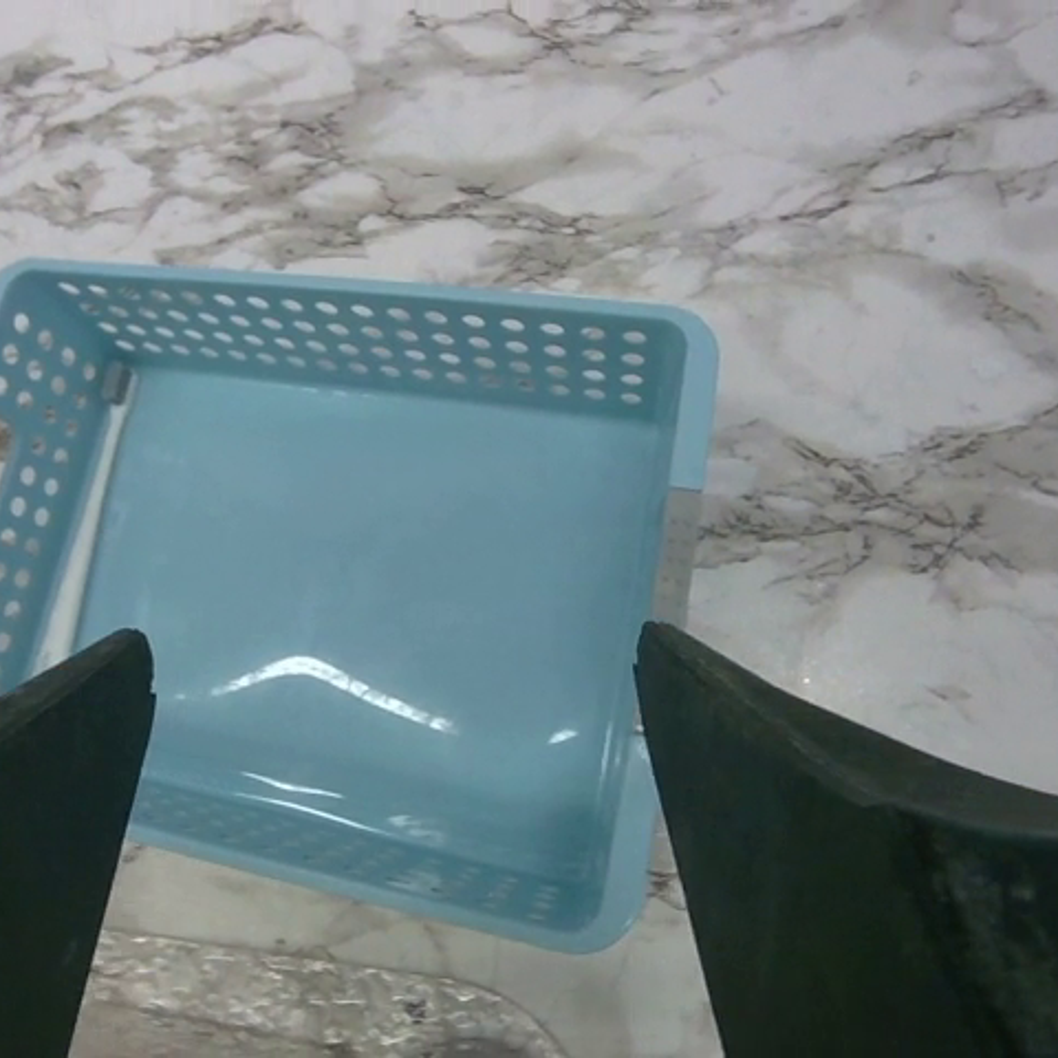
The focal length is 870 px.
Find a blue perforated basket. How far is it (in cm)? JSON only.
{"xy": [389, 516], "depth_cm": 38.2}
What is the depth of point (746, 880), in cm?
9.9
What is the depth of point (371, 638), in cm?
36.9
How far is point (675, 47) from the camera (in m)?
0.423
